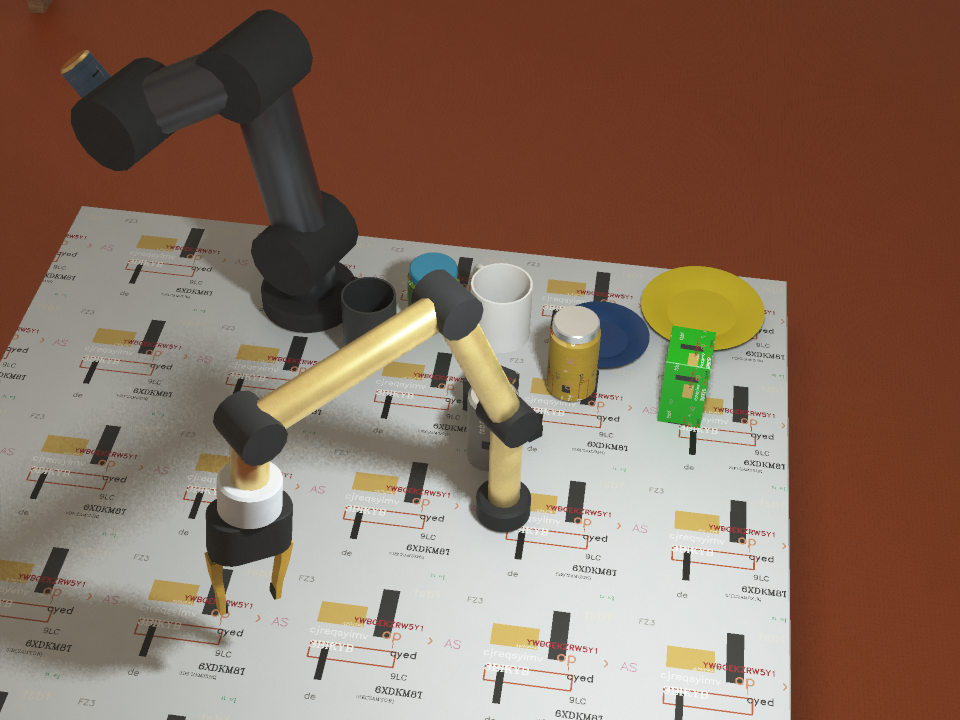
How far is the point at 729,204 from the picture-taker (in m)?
3.695

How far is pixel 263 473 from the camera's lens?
1.570 meters

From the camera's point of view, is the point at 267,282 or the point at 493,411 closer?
the point at 493,411

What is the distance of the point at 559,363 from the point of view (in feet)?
6.718

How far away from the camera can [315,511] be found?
6.392ft

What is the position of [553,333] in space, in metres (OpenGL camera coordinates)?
(0.101, 0.036, -2.035)

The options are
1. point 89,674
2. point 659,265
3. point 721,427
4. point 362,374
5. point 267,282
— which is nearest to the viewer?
point 362,374

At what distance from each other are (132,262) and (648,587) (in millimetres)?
960

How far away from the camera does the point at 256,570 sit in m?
1.879

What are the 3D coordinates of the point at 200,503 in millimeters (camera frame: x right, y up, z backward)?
(-367, -189, -1954)

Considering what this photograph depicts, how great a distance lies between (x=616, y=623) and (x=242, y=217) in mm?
2050

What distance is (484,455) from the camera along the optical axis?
197.5 cm

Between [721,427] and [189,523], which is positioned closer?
[189,523]

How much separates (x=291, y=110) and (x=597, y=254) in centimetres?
164.5

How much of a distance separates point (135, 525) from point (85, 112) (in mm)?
541

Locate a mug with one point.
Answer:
(503,317)

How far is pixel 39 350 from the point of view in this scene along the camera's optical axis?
7.051 feet

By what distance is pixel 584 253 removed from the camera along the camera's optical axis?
3.551m

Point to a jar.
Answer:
(573, 353)
